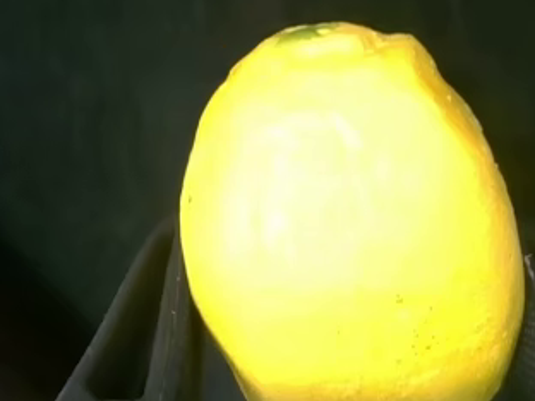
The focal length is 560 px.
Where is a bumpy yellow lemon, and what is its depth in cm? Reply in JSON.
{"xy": [352, 254], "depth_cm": 8.8}
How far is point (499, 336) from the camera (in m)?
0.101
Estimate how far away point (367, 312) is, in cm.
9.1
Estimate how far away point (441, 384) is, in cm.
9.9
